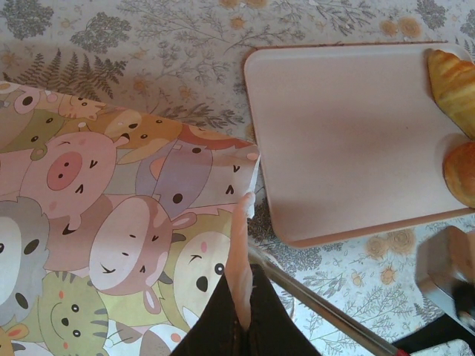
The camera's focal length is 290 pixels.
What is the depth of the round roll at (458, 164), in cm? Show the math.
True span ≈ 7.9 cm
Edges: (458, 145), (458, 200)
Span in pixels = 200 − 145 = 55 px
Depth = focal length × true span ÷ span in pixels = 290 × 7.9 ÷ 55 = 41.7 cm
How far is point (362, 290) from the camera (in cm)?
36.5
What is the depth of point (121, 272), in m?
0.164
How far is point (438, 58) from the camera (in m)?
0.434
